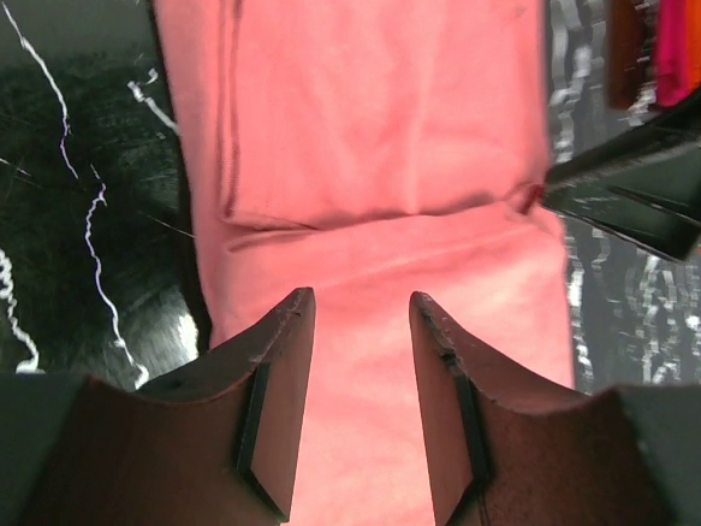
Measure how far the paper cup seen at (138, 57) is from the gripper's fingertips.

This image doesn't seem to have a paper cup in it.

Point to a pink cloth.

(366, 93)

